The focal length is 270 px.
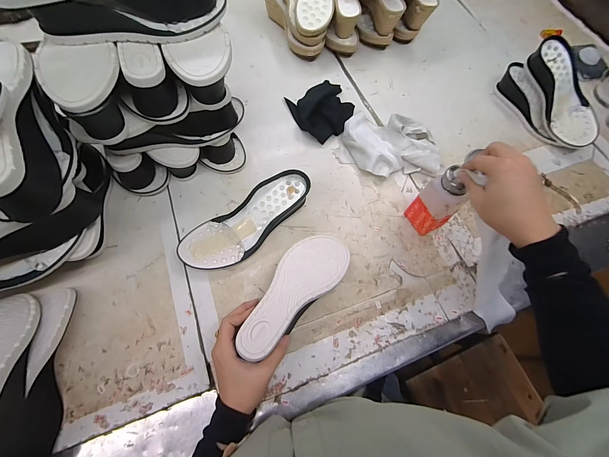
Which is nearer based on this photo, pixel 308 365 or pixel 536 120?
pixel 308 365

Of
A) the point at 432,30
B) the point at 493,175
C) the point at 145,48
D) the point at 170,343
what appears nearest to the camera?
the point at 493,175

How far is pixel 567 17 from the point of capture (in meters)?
0.762

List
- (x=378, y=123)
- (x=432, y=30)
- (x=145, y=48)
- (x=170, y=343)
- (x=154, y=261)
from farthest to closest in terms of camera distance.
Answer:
(x=432, y=30)
(x=378, y=123)
(x=154, y=261)
(x=170, y=343)
(x=145, y=48)

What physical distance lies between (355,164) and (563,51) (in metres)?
0.463

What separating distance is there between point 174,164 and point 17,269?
240mm

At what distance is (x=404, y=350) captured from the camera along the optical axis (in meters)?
0.424

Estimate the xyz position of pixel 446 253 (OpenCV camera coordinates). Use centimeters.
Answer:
(24.6, 4.4, 47.2)

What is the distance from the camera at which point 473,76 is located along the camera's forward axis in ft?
2.133

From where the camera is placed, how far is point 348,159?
21.03 inches

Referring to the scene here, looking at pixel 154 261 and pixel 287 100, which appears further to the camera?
pixel 287 100

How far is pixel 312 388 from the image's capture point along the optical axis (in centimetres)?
39.6

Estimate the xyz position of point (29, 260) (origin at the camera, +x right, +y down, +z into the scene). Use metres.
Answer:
(-0.358, 0.042, 0.356)

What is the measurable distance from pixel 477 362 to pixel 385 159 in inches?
20.19

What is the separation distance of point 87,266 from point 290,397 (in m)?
0.369

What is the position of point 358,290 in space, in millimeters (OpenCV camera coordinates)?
(87, 99, 440)

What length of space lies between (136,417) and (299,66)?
712mm

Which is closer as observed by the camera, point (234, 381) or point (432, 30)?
point (234, 381)

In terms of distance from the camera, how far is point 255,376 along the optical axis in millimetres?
333

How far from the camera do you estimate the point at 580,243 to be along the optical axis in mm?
525

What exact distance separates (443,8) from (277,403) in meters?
1.024

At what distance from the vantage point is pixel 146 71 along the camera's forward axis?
0.335m

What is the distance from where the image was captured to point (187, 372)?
38.4 centimetres
